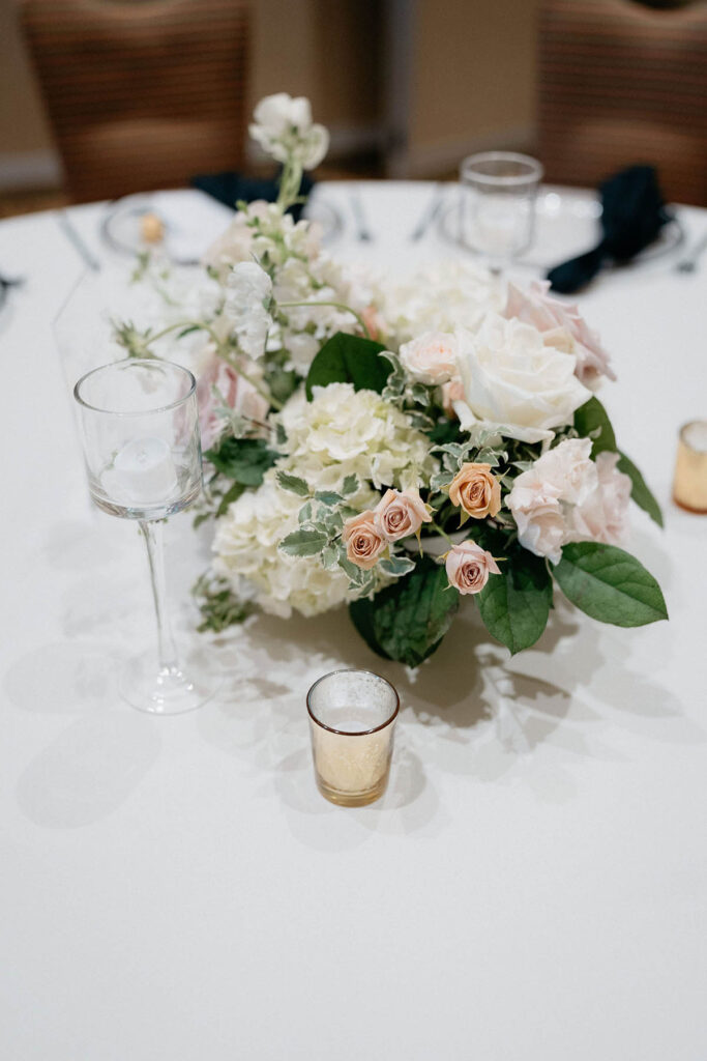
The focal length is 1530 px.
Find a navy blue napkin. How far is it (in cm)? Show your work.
Location: (618, 227)
Endpoints: (564, 294), (656, 176)
Size in the image = √((656 - 564)² + (294 - 176)²) = 150 px
Actual size ≈ 15.3 cm
Depth = focal length · actual size / size in the image = 1530 · 15.3 / 150 = 156.1 cm
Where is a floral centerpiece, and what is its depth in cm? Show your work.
Location: (396, 438)
Endpoints: (146, 268), (638, 625)
Size in the image = √((638 - 146)² + (625 - 268)²) = 608 px
Actual size ≈ 40.0 cm
Depth = focal length · actual size / size in the image = 1530 · 40.0 / 608 = 100.7 cm
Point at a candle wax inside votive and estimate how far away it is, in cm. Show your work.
Location: (145, 471)
Endpoints: (143, 504), (147, 437)
Size in the image = √((147 - 143)² + (504 - 437)²) = 67 px
Actual size ≈ 4.2 cm
Depth = focal length · actual size / size in the image = 1530 · 4.2 / 67 = 95.9 cm
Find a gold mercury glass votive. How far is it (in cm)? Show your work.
Location: (352, 736)
Endpoints: (351, 805), (352, 670)
Size in the image = √((352 - 351)² + (805 - 670)²) = 135 px
Actual size ≈ 8.4 cm
Depth = focal length · actual size / size in the image = 1530 · 8.4 / 135 = 95.2 cm
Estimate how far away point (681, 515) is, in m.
1.21
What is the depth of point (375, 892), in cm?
91.3
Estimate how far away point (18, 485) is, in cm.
124.5
